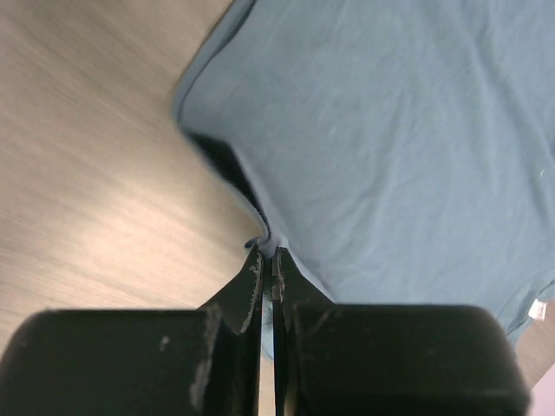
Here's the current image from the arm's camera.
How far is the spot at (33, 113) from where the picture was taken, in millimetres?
188
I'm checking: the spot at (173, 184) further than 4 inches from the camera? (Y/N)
Y
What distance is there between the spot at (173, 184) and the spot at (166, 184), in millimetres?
4
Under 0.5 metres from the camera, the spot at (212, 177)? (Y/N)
Y
